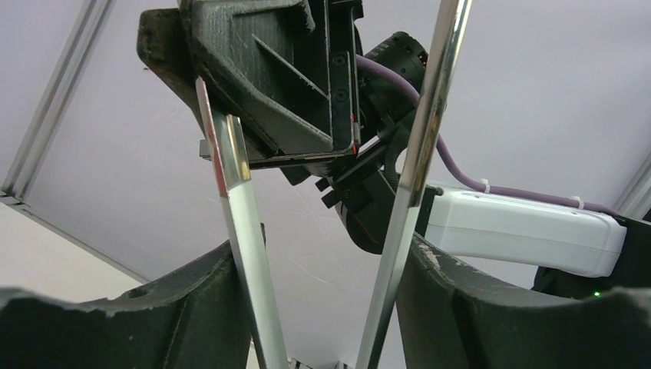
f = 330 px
- Can you see whether the spot at (192, 267) or the spot at (214, 190) is farther from the camera?
- The spot at (214, 190).
- i need the depth for the spot at (556, 226)
Give it in meters. No need to be exact.
- Roughly 0.28 m.
- Work out how far the spot at (556, 226) is from the spot at (583, 261). Give it in meters. No need to be exact.
- Roughly 0.04 m.
